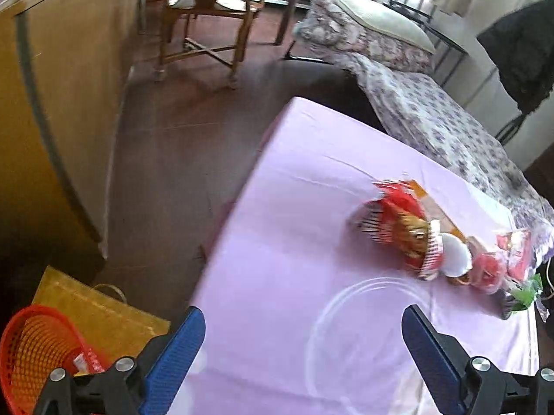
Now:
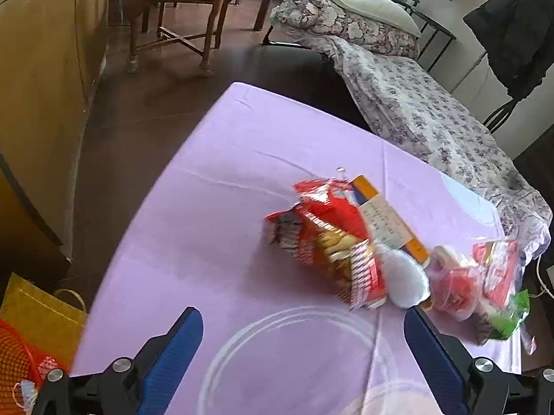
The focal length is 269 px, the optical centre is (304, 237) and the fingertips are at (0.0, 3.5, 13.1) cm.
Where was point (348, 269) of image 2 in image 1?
[424, 242]
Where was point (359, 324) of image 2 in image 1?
[420, 292]
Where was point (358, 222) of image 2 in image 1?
[421, 211]
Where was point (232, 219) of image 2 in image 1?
[321, 209]
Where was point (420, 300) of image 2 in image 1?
[465, 272]
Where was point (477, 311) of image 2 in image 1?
[502, 287]
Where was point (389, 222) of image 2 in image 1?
[436, 216]
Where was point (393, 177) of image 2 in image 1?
[431, 184]
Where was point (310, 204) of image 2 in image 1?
[391, 196]
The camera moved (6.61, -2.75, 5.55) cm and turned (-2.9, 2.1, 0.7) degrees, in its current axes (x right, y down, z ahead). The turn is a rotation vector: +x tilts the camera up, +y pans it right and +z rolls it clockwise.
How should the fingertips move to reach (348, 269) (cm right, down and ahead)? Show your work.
Match in image 1: (424, 242)
Lens distortion: too large to triangulate
Depth ≈ 15.9 cm
Right of the camera = (x - centre x) × depth / focal length = (348 - 304) × 15.9 / 269 = 2.6 cm
Down from the camera = (y - centre y) × depth / focal length = (269 - 237) × 15.9 / 269 = 1.9 cm
Offset = (right, down, depth) - fingertips = (2.6, 1.9, 15.9) - (0.0, 3.5, 13.1) = (2.6, -1.6, 2.8) cm
Is that point where the fingertips would close? no
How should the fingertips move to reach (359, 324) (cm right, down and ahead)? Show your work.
Match in image 1: (420, 292)
Lens distortion: too large to triangulate
Depth ≈ 21.1 cm
Right of the camera ≈ 4.6 cm
Down from the camera ≈ 7.2 cm
Offset = (right, down, depth) - fingertips = (4.6, 7.2, 21.1) - (0.0, 3.5, 13.1) = (4.6, 3.7, 8.0) cm
Is that point where the fingertips would close? no
